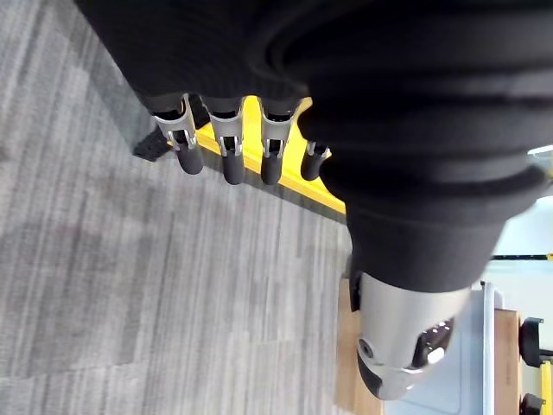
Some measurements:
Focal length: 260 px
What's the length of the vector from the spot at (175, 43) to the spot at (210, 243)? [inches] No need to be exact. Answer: ~25 inches
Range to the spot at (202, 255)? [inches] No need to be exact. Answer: ~26 inches
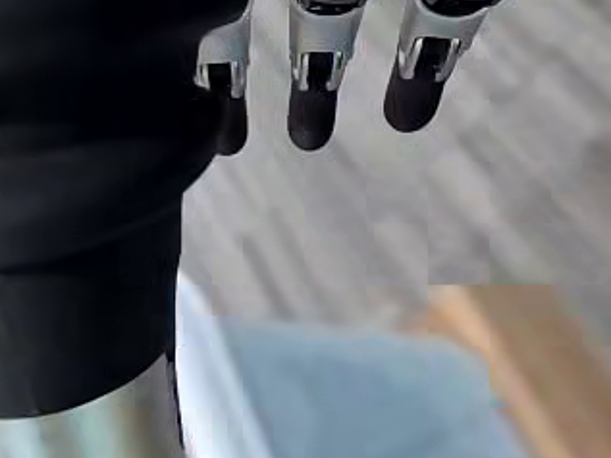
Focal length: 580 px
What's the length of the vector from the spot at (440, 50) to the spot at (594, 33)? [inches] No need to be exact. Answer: ~23 inches
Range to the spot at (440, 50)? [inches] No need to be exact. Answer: ~6 inches
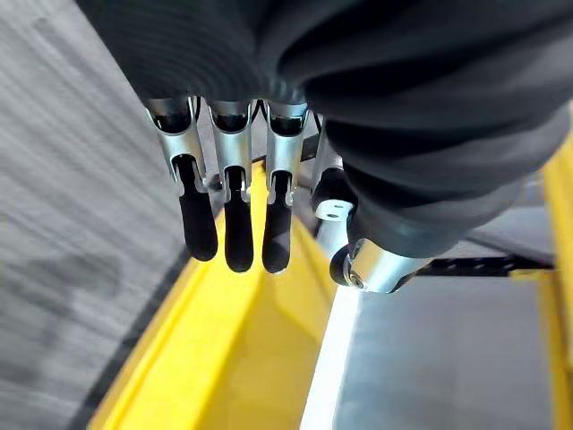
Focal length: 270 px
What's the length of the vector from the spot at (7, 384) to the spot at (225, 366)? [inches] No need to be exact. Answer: ~14 inches
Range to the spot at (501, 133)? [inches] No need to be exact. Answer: ~2 inches
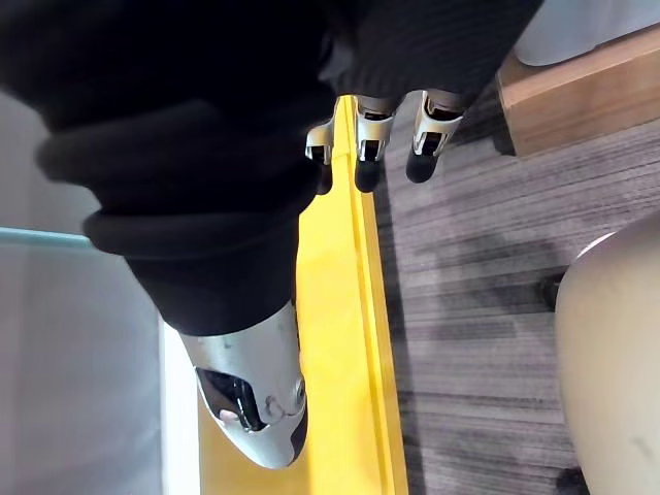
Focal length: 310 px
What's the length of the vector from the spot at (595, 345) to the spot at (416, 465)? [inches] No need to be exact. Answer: ~25 inches
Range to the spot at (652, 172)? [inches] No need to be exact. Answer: ~18 inches
